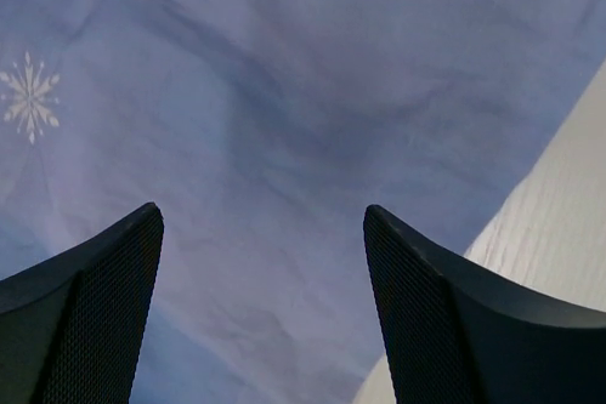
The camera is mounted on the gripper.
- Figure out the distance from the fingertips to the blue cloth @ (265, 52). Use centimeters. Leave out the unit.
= 9.0
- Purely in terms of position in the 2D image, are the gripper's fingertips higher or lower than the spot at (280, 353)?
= higher
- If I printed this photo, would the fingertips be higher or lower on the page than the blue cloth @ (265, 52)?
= lower
